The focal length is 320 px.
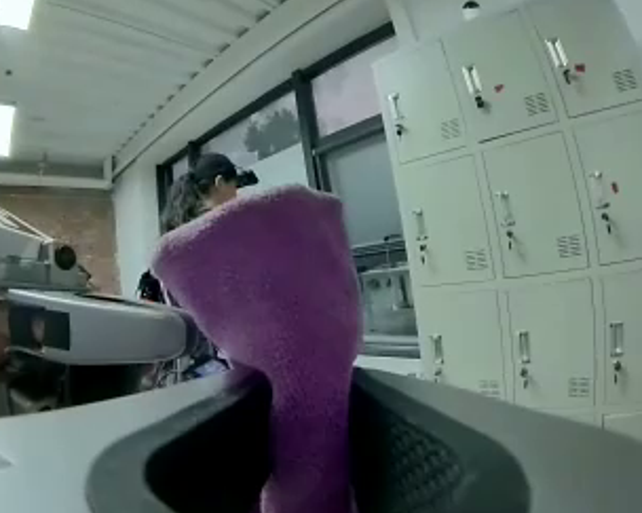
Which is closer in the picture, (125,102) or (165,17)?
(165,17)

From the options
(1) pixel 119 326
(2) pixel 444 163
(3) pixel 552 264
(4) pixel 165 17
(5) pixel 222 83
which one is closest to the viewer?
(1) pixel 119 326

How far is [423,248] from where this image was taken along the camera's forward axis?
1129 mm

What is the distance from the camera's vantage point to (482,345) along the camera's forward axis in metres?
1.04

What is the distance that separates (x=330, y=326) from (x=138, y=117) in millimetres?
3977

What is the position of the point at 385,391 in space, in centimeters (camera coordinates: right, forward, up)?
(1.8, 8.7, -3.8)

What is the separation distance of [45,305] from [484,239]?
1.11 metres

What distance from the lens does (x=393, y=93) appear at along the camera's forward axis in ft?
3.66

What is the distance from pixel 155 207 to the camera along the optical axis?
12.973 feet

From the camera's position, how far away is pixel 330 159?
230.9 centimetres

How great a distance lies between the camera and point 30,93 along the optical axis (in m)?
2.07

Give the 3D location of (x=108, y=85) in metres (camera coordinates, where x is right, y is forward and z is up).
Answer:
(-1.977, 2.360, 1.523)

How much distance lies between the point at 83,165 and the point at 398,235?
14.996ft

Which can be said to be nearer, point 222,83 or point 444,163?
point 444,163

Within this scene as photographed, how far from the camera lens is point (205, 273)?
9.3cm

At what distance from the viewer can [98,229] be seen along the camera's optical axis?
4.24 m

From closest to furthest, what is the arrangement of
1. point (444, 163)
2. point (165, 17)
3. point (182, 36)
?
point (444, 163)
point (165, 17)
point (182, 36)

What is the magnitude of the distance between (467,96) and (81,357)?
119.2 cm

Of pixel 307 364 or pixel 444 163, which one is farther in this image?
pixel 444 163

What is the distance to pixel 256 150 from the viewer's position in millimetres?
2828

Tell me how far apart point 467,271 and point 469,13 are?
0.95 m

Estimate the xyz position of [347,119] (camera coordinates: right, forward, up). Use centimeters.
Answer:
(19.6, 219.9, 100.5)

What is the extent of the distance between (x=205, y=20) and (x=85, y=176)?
11.009 feet
